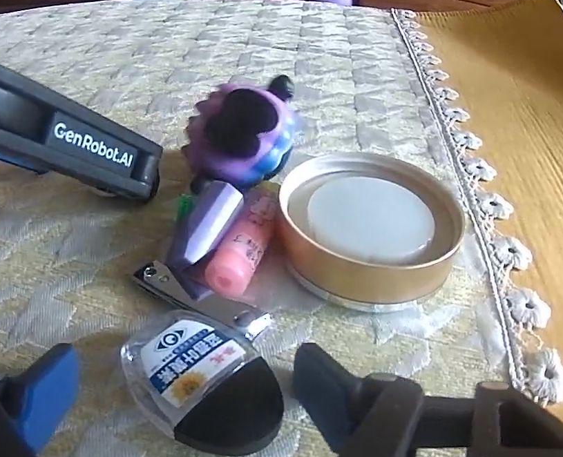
Find the distance between the surface at [54, 342] and the camera.
A. 14.2 inches B. 6.5 inches

B

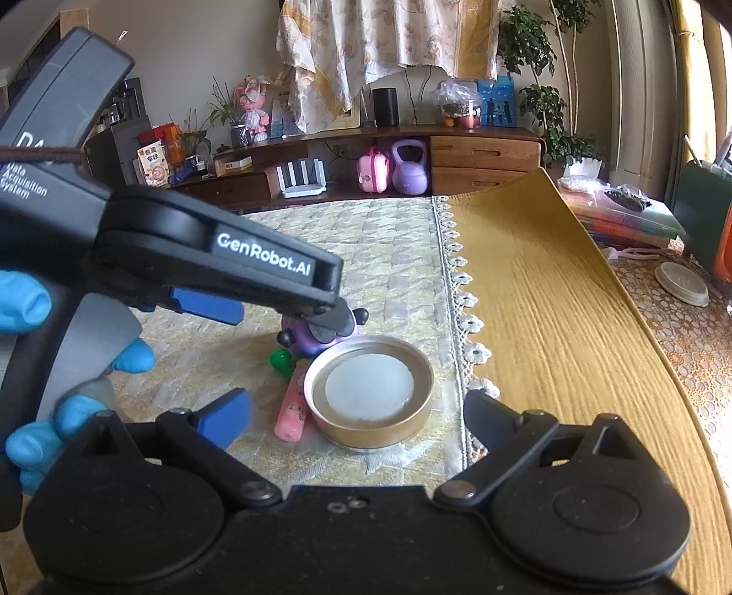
Find the distance between the surface at [152, 227] and the camera.
A. 1.8 inches B. 1.1 inches C. 2.9 inches

C

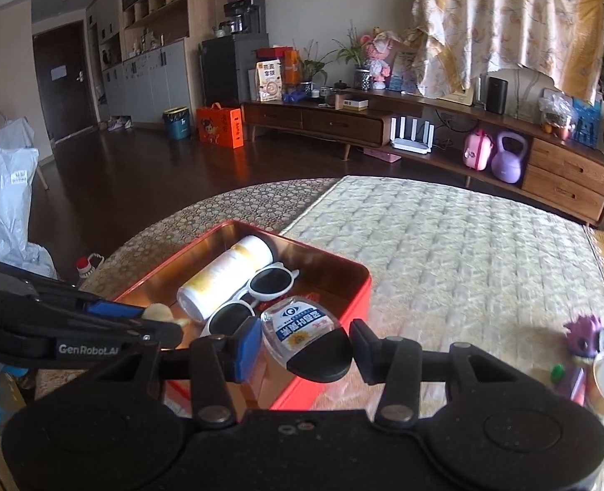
Find the distance between the surface at [559, 145] and the camera.
A. 90.0 inches B. 41.0 inches

B

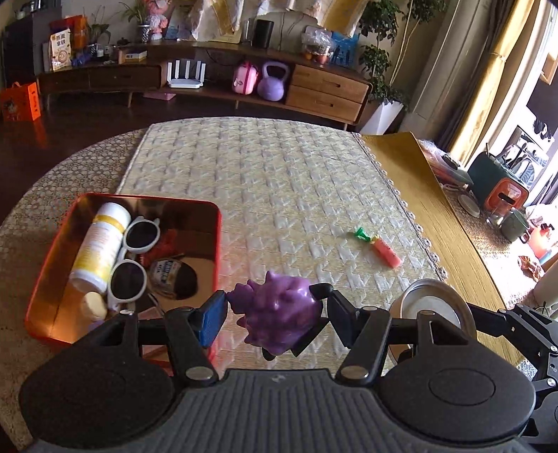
Find the distance between the surface at [412, 66] and the camera.
A. 57.0 inches B. 29.0 inches

A

